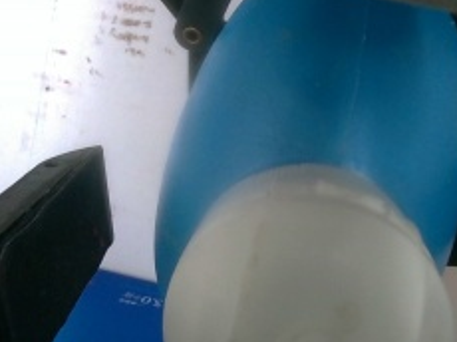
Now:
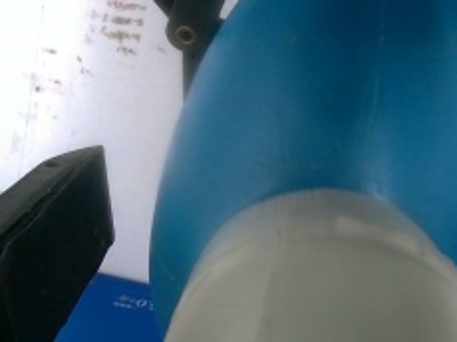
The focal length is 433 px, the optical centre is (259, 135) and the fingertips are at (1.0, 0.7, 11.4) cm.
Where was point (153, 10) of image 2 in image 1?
[162, 13]
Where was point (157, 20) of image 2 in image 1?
[165, 23]
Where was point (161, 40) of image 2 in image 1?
[169, 42]
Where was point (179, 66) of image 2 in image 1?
[185, 65]
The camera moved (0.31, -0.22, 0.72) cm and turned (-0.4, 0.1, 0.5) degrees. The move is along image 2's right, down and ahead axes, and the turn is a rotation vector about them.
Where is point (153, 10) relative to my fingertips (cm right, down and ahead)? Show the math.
Match in image 1: (162, 13)
Lens distortion: small
Without the rotation = (162, 13) rotated by (0.4, -0.1, -0.5) degrees = (160, 11)
Disparity in x = 160 - 153 = 7 px, too small to triangulate
Depth ≈ 32.6 cm
Right of the camera = (x - centre x) · depth / focal length = (153 - 259) · 32.6 / 433 = -8.0 cm
Down from the camera = (y - centre y) · depth / focal length = (10 - 135) · 32.6 / 433 = -9.4 cm
From the fingertips = (right, down, depth) - fingertips = (-8.0, -9.4, 32.6) - (1.0, 0.7, 11.4) = (-9.0, -10.1, 21.2) cm
Between the fingers? no
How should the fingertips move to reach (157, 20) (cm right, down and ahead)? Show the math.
Match in image 1: (165, 23)
Lens distortion: small
Without the rotation = (165, 23) rotated by (0.4, -0.1, -0.5) degrees = (163, 21)
Disparity in x = 163 - 157 = 6 px, too small to triangulate
Depth ≈ 32.7 cm
Right of the camera = (x - centre x) · depth / focal length = (157 - 259) · 32.7 / 433 = -7.7 cm
Down from the camera = (y - centre y) · depth / focal length = (20 - 135) · 32.7 / 433 = -8.7 cm
From the fingertips = (right, down, depth) - fingertips = (-7.7, -8.7, 32.7) - (1.0, 0.7, 11.4) = (-8.7, -9.4, 21.3) cm
Between the fingers? no
